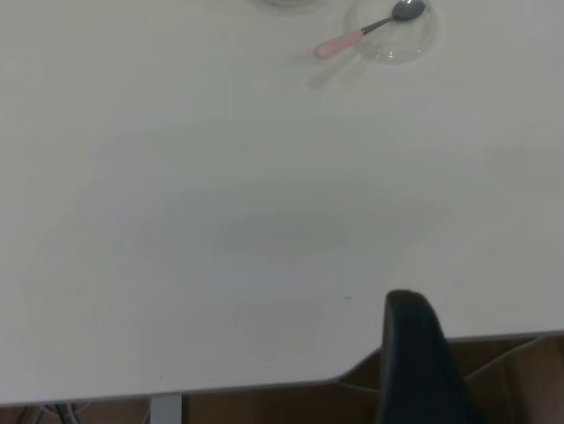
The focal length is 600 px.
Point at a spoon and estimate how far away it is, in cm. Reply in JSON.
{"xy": [410, 7], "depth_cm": 59.0}
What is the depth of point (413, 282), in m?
0.477
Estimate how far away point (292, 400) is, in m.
1.280
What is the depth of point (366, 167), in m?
0.522
